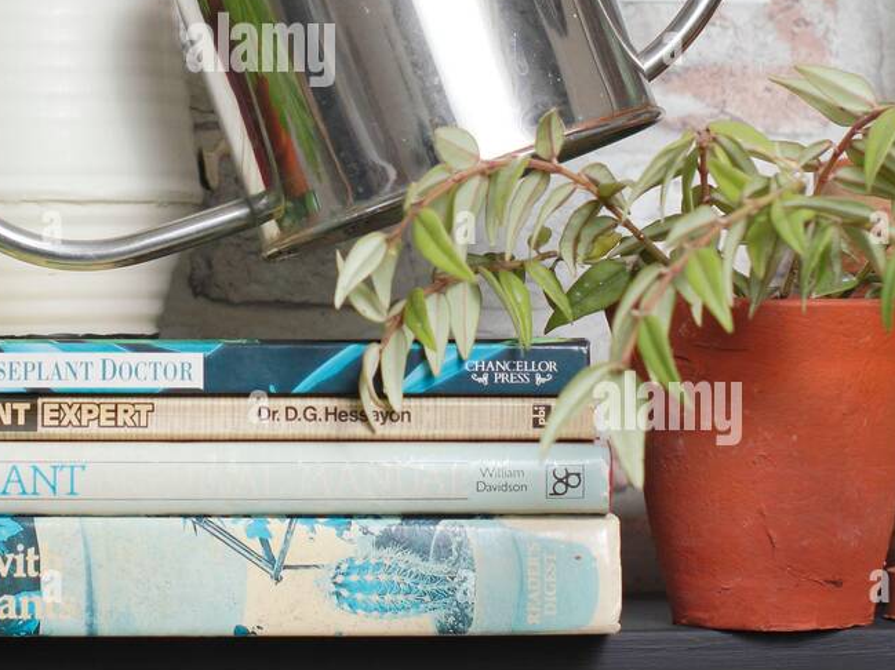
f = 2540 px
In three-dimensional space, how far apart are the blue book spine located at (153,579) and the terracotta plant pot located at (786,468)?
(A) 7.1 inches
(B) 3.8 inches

A

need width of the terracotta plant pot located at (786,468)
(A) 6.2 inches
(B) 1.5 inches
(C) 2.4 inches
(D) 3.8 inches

D

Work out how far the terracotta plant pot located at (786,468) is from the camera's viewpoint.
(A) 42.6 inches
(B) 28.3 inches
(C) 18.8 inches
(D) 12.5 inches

B

